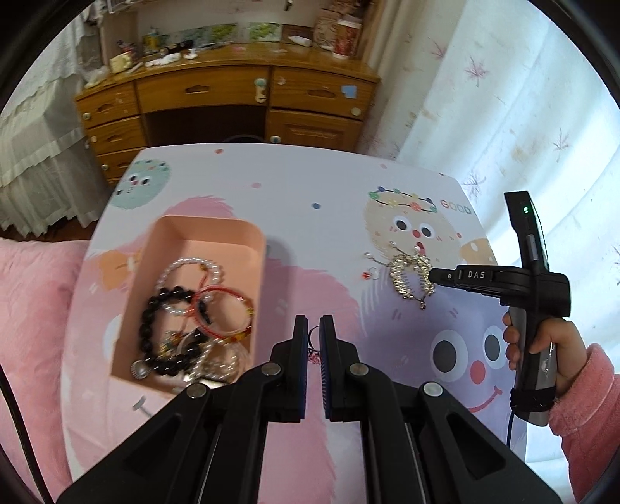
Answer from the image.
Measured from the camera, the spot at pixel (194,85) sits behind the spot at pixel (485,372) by 32cm.
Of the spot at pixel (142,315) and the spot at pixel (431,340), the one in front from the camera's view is the spot at pixel (142,315).
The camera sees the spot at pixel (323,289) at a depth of 26cm.
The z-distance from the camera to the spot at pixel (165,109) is 60cm.
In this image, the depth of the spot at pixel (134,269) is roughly 23cm.
